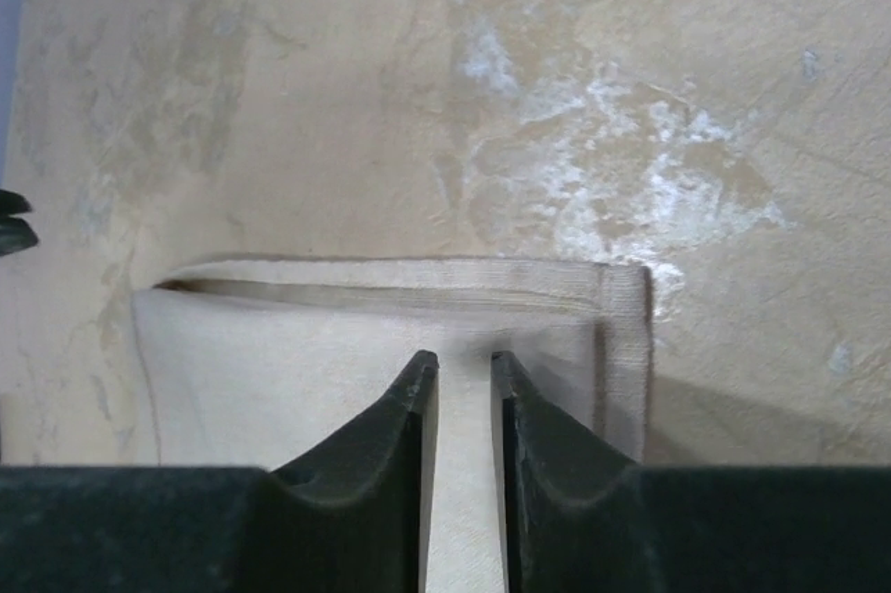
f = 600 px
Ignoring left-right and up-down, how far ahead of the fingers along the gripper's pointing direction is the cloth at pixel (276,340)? 5 cm
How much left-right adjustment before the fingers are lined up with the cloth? left by 7 cm
